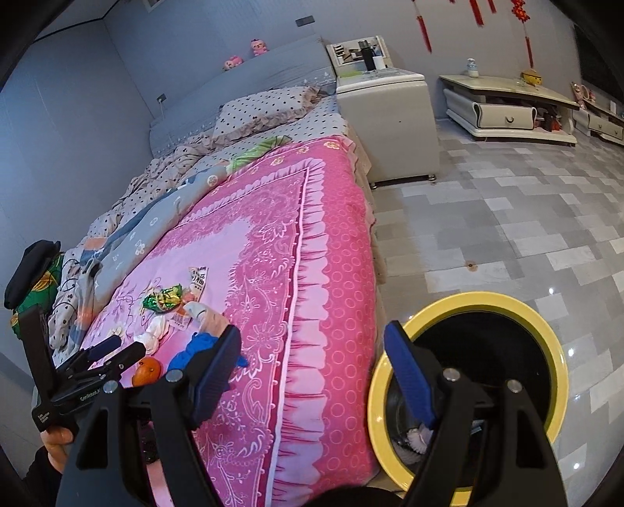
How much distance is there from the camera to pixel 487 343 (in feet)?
0.90

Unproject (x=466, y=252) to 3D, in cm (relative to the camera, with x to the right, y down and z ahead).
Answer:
(62.2, -5.3, 82.2)

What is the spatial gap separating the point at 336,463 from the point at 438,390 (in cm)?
18.4

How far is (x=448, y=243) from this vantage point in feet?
2.89

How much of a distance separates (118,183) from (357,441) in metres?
2.54

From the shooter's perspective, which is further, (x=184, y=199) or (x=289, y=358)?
(x=184, y=199)

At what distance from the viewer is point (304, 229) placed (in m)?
0.40

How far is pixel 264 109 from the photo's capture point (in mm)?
1343

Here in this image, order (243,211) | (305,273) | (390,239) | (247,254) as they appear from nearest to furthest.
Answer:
(305,273), (247,254), (243,211), (390,239)

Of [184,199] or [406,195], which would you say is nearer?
[184,199]

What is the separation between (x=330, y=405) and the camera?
0.697 ft

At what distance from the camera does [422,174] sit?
1.16m

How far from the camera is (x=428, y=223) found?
99.2cm

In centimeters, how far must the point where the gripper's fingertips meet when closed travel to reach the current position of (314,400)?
13.1

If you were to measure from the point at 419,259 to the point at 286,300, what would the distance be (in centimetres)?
73.9

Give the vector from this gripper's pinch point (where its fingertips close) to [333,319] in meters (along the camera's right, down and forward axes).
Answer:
(0.025, 0.027, 0.153)

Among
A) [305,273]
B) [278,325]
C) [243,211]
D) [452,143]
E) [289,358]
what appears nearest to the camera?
[289,358]

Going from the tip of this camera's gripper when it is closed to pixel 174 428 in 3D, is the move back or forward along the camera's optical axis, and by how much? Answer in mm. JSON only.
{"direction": "back", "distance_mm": 84}

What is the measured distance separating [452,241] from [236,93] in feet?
6.39

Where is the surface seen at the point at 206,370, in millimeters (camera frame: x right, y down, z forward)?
(-37, 37, 73)

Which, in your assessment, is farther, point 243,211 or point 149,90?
point 149,90

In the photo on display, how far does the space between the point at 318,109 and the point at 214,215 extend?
106.1cm

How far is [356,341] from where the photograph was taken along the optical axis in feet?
0.88

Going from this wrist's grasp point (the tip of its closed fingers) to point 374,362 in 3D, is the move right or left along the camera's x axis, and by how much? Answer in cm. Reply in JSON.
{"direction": "right", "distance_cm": 7.9}

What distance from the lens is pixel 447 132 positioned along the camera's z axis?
4.984 feet

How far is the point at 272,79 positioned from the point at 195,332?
1.95 meters

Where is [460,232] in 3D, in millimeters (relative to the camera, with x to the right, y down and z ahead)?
(648, -147, 892)
